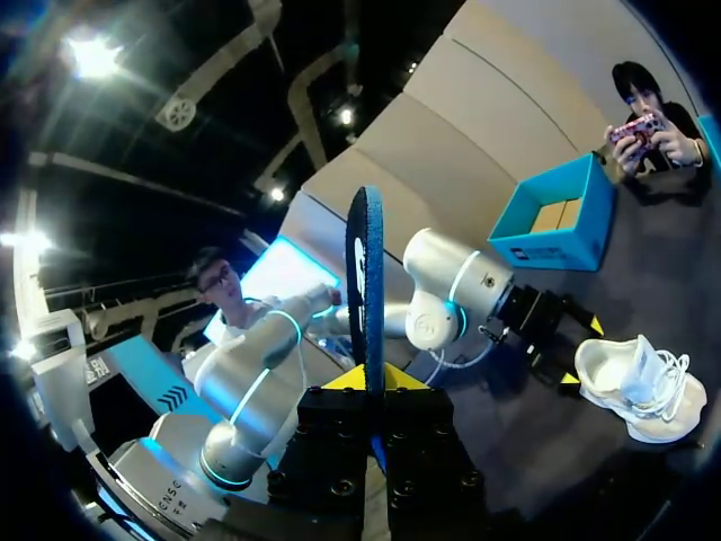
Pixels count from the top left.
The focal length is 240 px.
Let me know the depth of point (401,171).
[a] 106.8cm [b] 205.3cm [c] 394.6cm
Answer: [b] 205.3cm
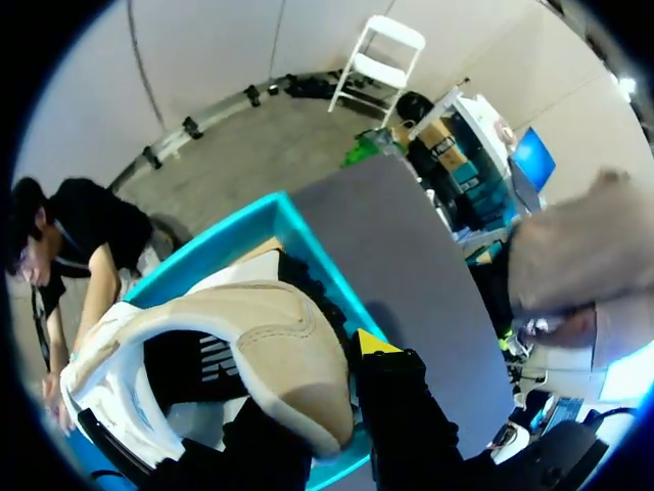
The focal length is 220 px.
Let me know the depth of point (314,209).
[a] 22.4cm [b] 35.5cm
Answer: [b] 35.5cm
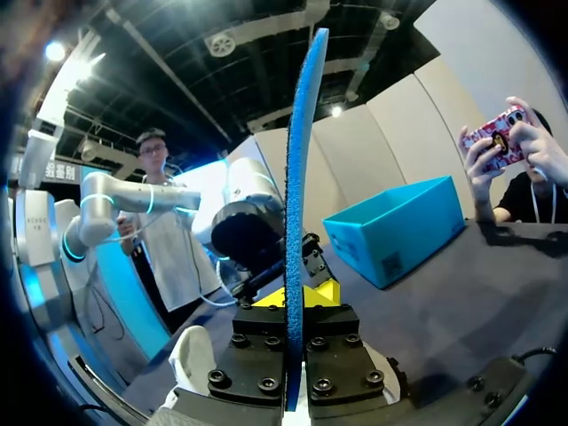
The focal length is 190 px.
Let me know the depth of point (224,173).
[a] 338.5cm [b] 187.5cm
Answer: [b] 187.5cm
